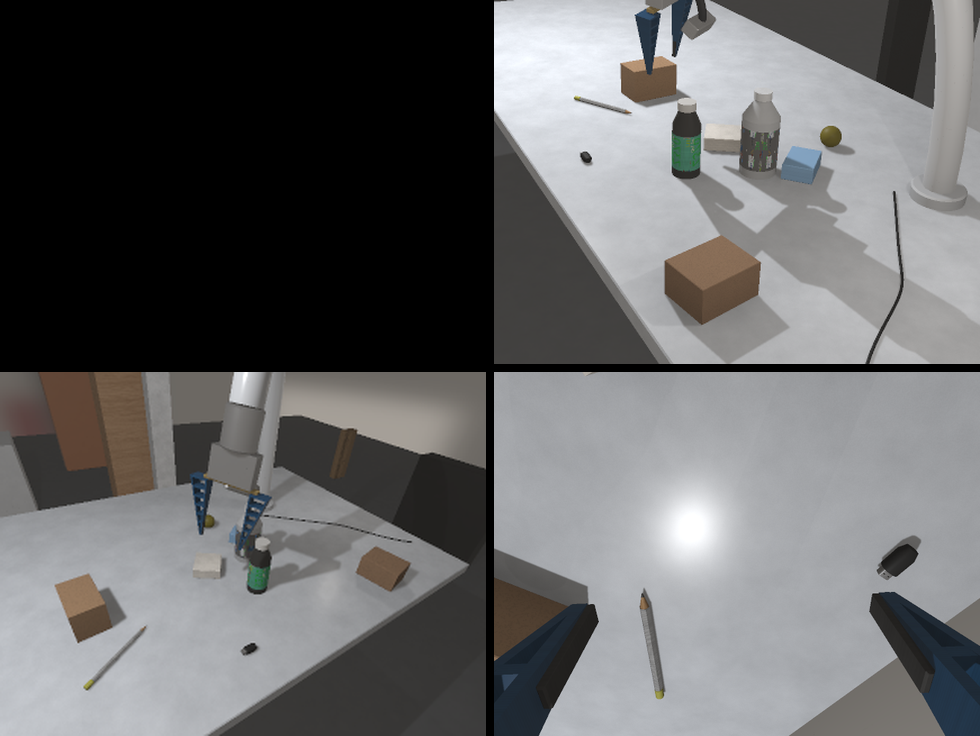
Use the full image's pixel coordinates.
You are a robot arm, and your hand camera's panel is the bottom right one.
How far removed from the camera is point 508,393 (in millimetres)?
217

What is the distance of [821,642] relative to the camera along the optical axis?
319 millimetres

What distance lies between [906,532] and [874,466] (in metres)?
0.058

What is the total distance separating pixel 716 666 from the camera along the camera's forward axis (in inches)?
13.65

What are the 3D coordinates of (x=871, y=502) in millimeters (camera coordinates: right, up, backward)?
(92, 35, -241)

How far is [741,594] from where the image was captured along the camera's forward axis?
294mm

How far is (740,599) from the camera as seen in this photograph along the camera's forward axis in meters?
0.297

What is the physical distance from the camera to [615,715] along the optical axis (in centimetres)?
40.6

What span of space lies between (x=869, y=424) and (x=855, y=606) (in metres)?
0.148

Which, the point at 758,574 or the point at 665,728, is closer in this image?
the point at 758,574

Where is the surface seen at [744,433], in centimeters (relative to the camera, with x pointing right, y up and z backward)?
(0.5, 7.6, -22.1)

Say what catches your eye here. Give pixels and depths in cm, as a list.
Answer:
- plug (897, 561): 25.2 cm
- pencil (651, 647): 32.5 cm

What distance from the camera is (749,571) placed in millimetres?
280

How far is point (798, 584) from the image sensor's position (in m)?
0.284

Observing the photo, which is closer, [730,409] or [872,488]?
[730,409]

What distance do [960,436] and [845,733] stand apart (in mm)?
686

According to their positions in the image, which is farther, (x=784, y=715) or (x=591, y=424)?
(x=784, y=715)

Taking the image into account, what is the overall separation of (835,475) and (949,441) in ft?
0.226
